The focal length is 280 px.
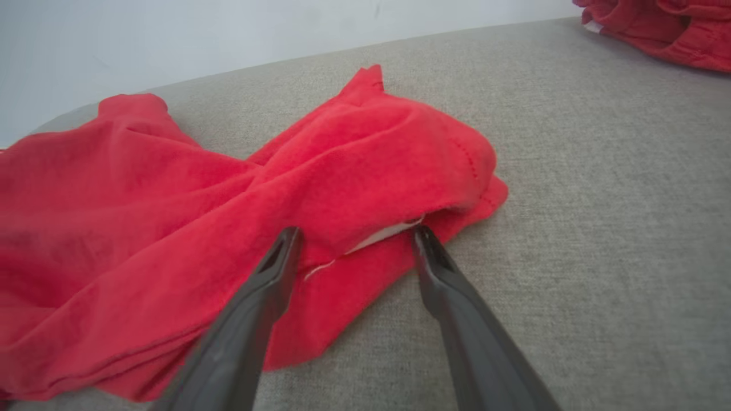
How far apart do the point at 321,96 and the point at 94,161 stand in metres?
0.142

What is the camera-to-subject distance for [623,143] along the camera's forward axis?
131mm

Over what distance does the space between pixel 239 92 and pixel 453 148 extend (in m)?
0.227

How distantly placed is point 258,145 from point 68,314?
0.123 meters

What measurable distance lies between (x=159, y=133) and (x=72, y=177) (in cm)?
4.9

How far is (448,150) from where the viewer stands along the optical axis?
0.096 meters

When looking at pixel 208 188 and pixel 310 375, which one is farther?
pixel 208 188

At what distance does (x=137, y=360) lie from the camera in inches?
3.87

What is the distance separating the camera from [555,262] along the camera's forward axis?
10.3cm

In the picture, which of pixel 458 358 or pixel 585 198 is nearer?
pixel 458 358

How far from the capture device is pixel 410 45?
26.4 cm

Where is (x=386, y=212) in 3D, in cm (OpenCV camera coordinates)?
(0.7, 0.2, 9.1)

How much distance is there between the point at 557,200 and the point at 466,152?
0.177 ft

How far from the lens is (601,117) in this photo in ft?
0.478

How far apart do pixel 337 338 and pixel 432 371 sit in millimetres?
34

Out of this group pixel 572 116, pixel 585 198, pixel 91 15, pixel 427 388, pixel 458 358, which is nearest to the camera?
pixel 458 358

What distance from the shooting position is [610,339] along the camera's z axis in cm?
8.6

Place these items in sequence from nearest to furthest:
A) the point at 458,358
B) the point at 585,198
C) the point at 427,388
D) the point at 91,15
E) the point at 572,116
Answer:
the point at 458,358
the point at 427,388
the point at 585,198
the point at 572,116
the point at 91,15

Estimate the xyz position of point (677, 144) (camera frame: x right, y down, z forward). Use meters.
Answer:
(0.148, -0.029, 0.126)

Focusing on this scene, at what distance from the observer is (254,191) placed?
104 mm

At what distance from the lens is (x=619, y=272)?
97 millimetres

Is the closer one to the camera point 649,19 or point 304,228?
point 304,228

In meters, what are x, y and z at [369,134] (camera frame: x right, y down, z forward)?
(0.002, -0.025, 0.099)
